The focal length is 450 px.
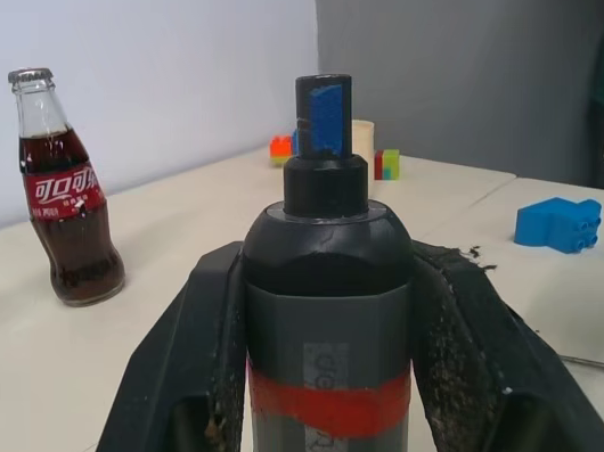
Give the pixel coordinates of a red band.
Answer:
[329,409]

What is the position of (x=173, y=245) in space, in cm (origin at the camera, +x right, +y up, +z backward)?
(-13.1, -2.0, -45.6)

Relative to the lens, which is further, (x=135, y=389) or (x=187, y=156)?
(x=187, y=156)

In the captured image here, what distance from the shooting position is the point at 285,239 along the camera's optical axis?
8.0 centimetres

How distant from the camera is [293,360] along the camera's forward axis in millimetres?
81

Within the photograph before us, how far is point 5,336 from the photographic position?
32.6 cm

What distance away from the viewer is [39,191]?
0.329m

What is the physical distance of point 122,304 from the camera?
36.3 centimetres

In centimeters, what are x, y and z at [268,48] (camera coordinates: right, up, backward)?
(-6.0, 31.3, -78.8)

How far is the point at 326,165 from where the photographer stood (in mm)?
79

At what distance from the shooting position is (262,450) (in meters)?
0.096

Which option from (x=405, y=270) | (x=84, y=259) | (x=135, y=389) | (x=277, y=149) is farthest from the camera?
(x=277, y=149)

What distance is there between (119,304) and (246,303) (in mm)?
314

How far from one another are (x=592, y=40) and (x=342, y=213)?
100.9 centimetres

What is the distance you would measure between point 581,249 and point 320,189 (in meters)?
0.400

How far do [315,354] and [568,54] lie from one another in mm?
962

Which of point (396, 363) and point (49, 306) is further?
point (49, 306)

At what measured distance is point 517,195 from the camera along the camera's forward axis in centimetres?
52.9
